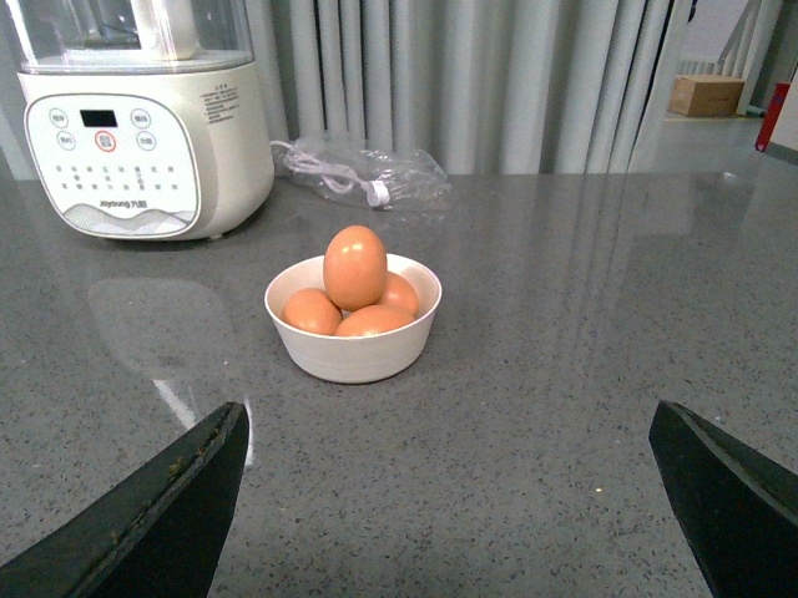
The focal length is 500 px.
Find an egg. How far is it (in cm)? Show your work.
Position in the image: (355, 258)
Edge pixels: (323, 268), (385, 268)
Span in the image = 385 − 323 = 62 px
Real span ≈ 4.1 cm
Distance from the camera = focal length × real span ÷ span in the image = 500 × 4.1 ÷ 62 = 33.1 cm
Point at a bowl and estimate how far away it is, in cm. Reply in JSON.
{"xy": [350, 360], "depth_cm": 30.1}
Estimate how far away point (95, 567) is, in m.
0.059
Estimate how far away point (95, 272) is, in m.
0.465
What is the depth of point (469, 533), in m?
0.231
